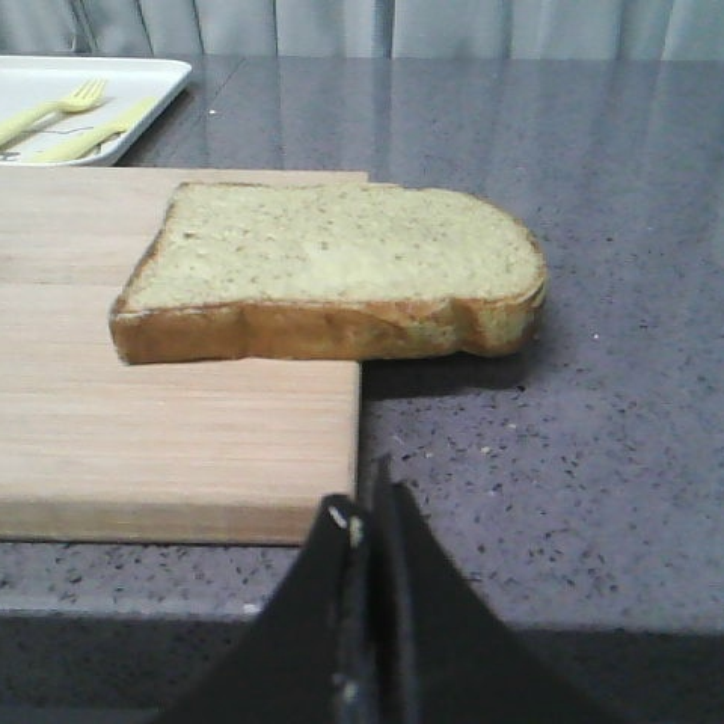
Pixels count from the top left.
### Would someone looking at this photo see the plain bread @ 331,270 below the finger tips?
no

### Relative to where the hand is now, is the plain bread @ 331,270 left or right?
left

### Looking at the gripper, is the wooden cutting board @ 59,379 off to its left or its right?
left

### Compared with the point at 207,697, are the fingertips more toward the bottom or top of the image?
top

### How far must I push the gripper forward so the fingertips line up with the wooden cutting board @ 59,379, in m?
0.11

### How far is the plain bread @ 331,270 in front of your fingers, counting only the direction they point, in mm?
146

